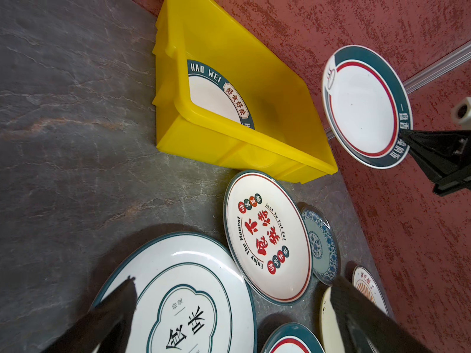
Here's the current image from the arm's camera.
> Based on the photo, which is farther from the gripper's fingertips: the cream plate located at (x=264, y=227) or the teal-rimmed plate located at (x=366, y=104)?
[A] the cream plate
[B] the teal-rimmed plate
B
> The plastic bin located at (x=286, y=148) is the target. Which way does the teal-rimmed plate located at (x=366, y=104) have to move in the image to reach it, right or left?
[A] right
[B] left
B
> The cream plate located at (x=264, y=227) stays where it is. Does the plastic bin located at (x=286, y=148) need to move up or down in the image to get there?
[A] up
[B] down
B
